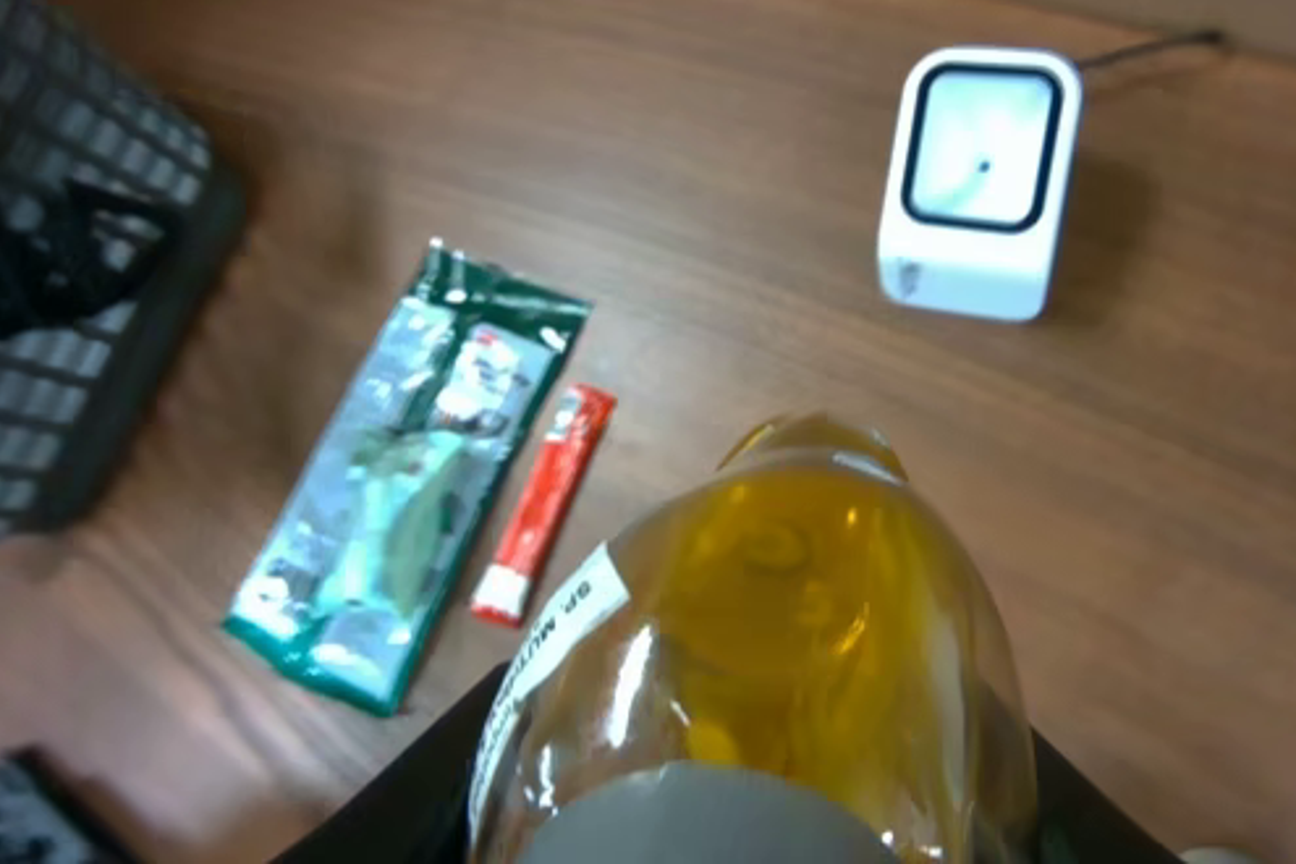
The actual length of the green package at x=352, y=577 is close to 294 mm.
